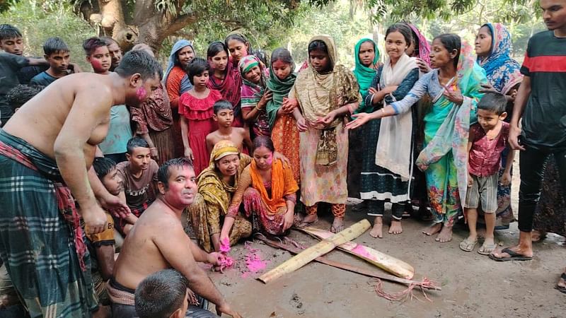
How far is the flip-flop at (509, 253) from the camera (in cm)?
345.5
